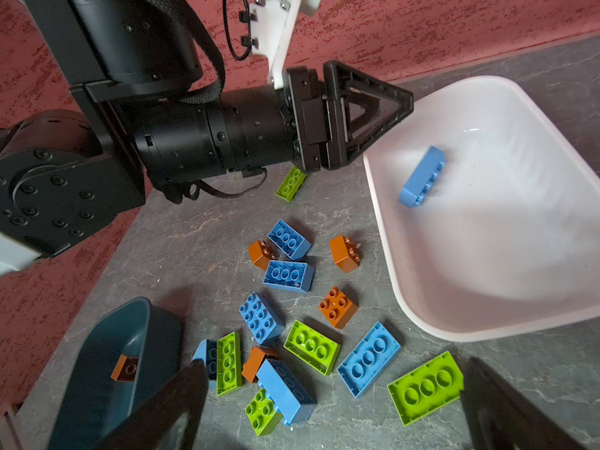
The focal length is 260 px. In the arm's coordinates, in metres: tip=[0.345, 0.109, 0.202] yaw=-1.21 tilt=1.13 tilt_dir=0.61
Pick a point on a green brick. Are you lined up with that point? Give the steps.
Green brick: pixel (426, 389)
Going straight down, the gripper lands at: (423, 399)
Error right in the image ≈ 0.004 m
Error up in the image ≈ 0.006 m
Image right, in the arm's axes = (cos(yaw), sin(yaw)) = (cos(-1.21), sin(-1.21)) = (0.353, -0.936)
Image up, in the arm's axes = (-sin(yaw), cos(yaw)) = (0.936, 0.353)
Move = error right × image right + error up × image up = 0.004 × (0.353, -0.936) + 0.006 × (0.936, 0.353) = (0.007, -0.002) m
Target = tip + move = (0.345, 0.109) + (0.007, -0.002) = (0.352, 0.107) m
Distance to move = √(0.007² + (-0.002)²) = 0.007 m
Lined up (within 0.02 m)? 0.007 < 0.02, so yes
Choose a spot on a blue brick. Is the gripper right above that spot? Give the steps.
Blue brick: pixel (377, 348)
Going straight down, the gripper lands at: (423, 399)
Error right in the image ≈ -0.037 m
Error up in the image ≈ 0.042 m
Image right, in the arm's axes = (cos(yaw), sin(yaw)) = (cos(-1.21), sin(-1.21)) = (0.353, -0.936)
Image up, in the arm's axes = (-sin(yaw), cos(yaw)) = (0.936, 0.353)
Move = error right × image right + error up × image up = -0.037 × (0.353, -0.936) + 0.042 × (0.936, 0.353) = (0.026, 0.049) m
Target = tip + move = (0.345, 0.109) + (0.026, 0.049) = (0.371, 0.158) m
Distance to move = √(0.026² + 0.049²) = 0.055 m
Lined up (within 0.02 m)? 0.055 ≥ 0.02, so no
